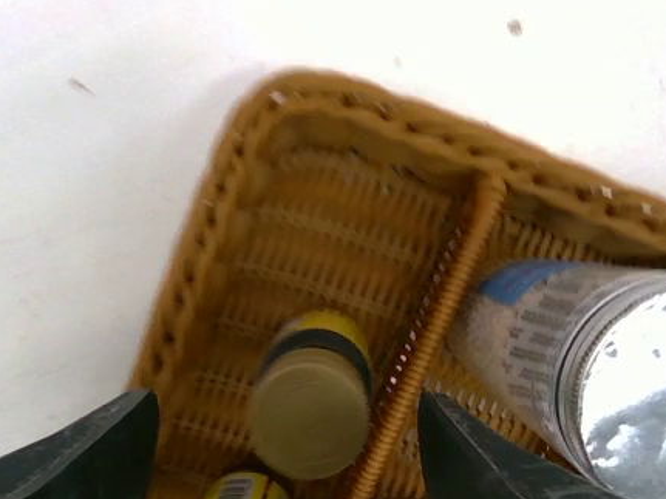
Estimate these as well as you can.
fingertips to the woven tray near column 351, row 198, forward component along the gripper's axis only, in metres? 0.147 m
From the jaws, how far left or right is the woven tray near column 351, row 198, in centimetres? Right by 2.5 cm
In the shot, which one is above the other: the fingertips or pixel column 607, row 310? Pixel column 607, row 310
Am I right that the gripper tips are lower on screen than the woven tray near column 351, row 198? Yes
